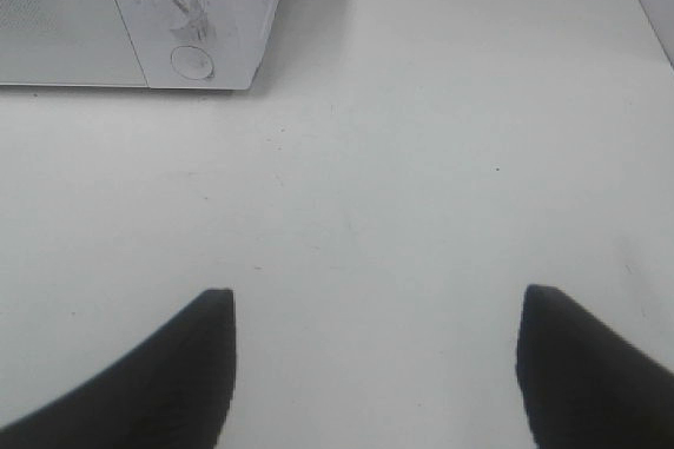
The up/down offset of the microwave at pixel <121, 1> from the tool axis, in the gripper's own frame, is 34 millimetres up.
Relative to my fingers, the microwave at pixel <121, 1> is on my left.
